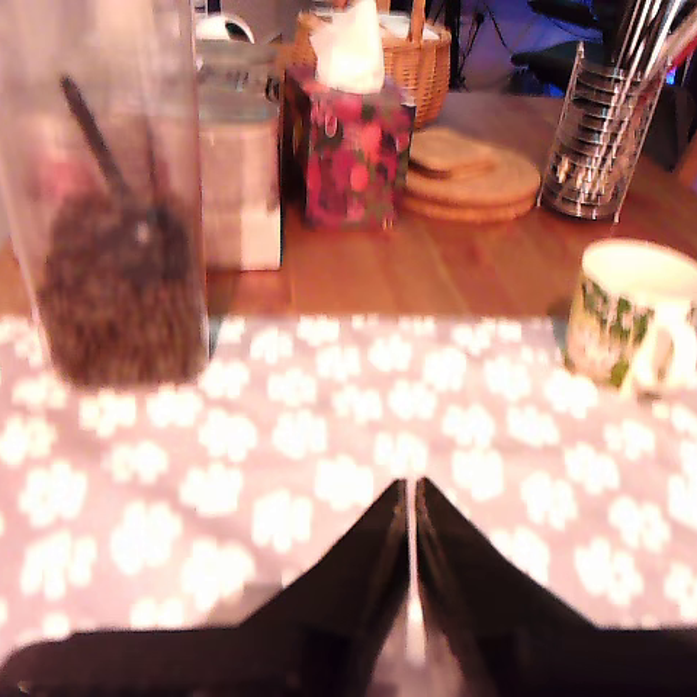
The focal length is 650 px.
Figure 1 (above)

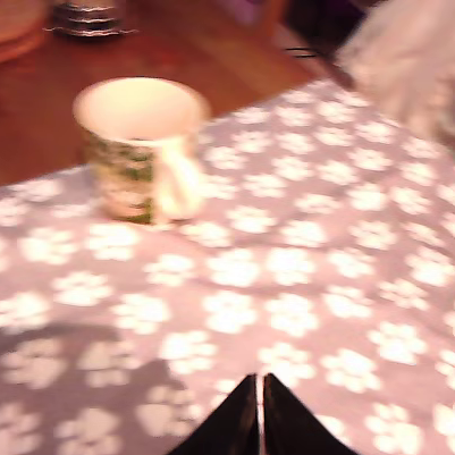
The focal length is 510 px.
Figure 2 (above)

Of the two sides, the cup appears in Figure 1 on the right.
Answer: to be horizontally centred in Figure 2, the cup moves right.
